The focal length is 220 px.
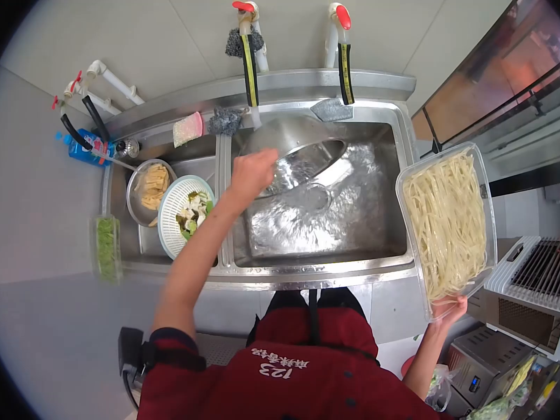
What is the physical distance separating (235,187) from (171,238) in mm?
525

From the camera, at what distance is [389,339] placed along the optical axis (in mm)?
1205

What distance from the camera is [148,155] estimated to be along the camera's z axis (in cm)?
75.1

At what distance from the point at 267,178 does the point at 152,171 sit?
26.30 inches

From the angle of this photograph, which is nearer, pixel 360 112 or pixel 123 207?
pixel 360 112

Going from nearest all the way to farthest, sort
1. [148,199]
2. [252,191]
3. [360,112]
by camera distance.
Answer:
[252,191] < [360,112] < [148,199]

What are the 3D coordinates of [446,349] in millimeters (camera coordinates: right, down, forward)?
(1219, 1054, 968)

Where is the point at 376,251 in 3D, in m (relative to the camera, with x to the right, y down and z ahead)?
(0.354, 0.155, 0.726)

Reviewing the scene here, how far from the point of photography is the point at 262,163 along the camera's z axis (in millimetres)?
340

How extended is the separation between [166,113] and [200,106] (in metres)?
0.131

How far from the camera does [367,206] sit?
28.34 inches

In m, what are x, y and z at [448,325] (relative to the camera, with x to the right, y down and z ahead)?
(0.346, 0.244, 0.293)

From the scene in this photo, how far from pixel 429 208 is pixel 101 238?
102.5cm

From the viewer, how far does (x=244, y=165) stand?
1.137 feet

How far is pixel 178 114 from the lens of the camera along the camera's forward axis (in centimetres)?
61.5

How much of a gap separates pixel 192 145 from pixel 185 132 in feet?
0.692

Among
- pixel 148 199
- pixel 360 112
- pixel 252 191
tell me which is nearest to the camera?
pixel 252 191

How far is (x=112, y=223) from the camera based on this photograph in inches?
24.04

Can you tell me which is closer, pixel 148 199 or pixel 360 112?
pixel 360 112

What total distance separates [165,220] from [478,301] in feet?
6.016

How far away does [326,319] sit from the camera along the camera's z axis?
0.434 metres

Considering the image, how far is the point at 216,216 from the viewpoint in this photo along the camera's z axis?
0.347 metres
